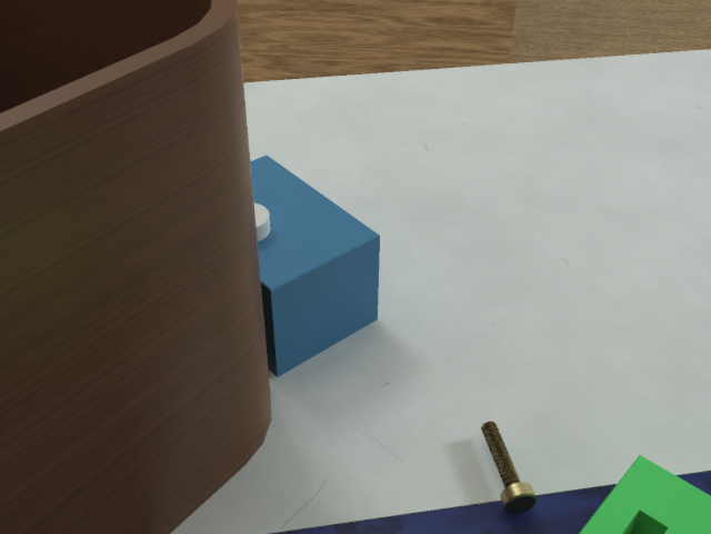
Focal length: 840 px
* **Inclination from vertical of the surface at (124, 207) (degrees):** 0 degrees
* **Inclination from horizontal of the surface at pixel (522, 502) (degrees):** 89 degrees
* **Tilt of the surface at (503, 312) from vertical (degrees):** 90 degrees
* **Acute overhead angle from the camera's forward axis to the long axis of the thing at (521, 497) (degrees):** 12 degrees
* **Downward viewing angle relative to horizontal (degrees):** 39 degrees
